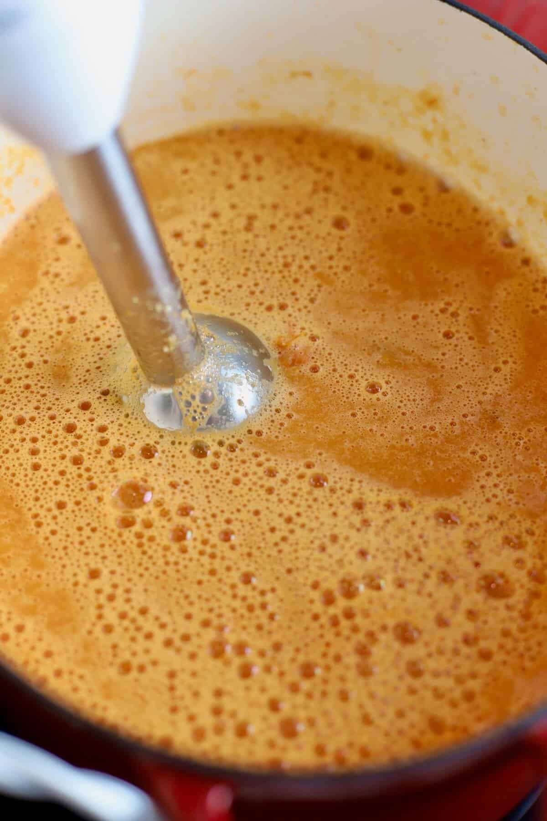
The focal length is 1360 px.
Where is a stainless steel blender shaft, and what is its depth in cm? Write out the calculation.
Position in the image: (130, 259)
Edges: (86, 151), (179, 375)
Size in the image = sqrt((179 - 86)^2 + (375 - 151)^2) = 243 px
True size ≈ 12.0 cm
Depth = focal length * true size / size in the image = 1360 * 12.0 / 243 = 67.2 cm
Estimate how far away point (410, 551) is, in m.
0.733
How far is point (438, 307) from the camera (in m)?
0.851
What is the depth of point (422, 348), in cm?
82.9
